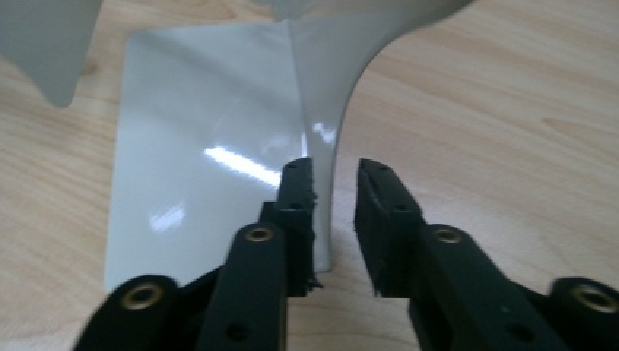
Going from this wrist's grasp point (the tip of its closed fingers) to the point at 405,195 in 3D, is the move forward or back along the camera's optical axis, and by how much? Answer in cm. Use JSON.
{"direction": "back", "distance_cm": 2.9}

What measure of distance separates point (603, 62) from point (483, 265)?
192mm

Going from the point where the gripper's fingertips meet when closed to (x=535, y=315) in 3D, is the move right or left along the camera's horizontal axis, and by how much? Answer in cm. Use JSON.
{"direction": "right", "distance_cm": 2.7}

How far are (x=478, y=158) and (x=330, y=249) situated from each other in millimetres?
83

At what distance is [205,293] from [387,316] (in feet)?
0.27

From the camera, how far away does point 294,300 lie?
0.395 ft

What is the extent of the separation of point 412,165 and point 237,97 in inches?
3.45

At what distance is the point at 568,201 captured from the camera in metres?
0.14

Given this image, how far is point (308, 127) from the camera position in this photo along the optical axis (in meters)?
0.14

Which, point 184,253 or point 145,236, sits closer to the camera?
point 184,253

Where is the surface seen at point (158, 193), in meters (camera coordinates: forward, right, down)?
(0.134, -0.064, 0.008)

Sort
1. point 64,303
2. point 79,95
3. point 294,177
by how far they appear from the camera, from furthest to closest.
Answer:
point 79,95 → point 64,303 → point 294,177

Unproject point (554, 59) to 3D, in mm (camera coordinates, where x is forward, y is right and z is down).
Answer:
(176, 137, -65)

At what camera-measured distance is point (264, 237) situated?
0.07 meters

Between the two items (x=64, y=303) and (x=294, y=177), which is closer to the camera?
(x=294, y=177)

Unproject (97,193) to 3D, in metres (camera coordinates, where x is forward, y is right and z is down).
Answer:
(0.134, -0.090, 0.008)

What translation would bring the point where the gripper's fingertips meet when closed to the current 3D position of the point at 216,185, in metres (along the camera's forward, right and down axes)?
(0.010, -0.044, -0.003)

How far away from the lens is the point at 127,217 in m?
0.13

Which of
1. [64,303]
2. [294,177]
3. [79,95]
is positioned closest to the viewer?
[294,177]

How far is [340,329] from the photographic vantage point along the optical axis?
0.384 ft

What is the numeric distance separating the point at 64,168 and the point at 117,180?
2.4 cm

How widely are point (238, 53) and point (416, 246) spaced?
13.5 centimetres

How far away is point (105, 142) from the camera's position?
5.65 inches

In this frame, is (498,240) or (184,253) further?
(498,240)

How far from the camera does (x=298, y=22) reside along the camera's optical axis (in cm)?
17.5

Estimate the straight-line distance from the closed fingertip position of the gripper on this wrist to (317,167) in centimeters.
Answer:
2.3

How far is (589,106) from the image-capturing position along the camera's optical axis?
16.4cm
